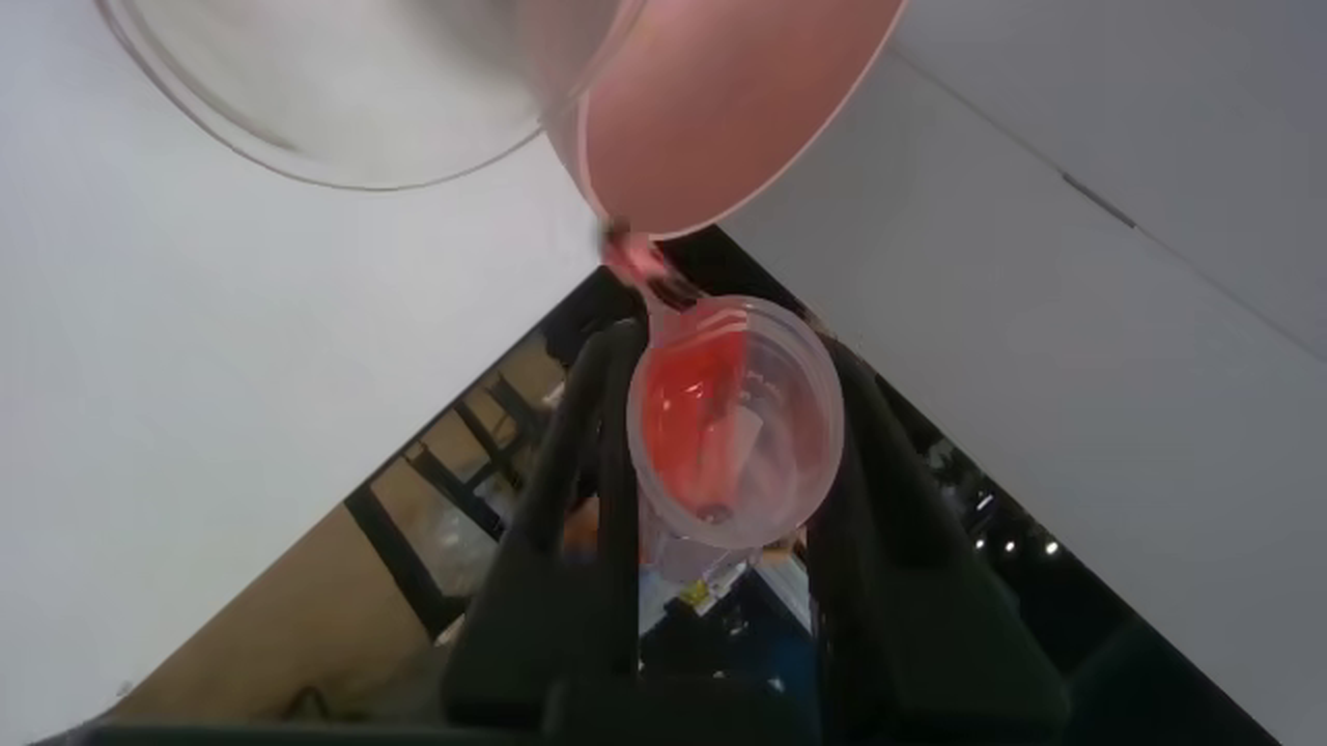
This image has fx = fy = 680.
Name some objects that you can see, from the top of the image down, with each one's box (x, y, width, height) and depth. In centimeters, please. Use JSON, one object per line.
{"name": "clear glass bowl", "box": [97, 0, 548, 191], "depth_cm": 20.7}
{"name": "pink cup", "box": [547, 0, 357, 238], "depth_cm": 27.7}

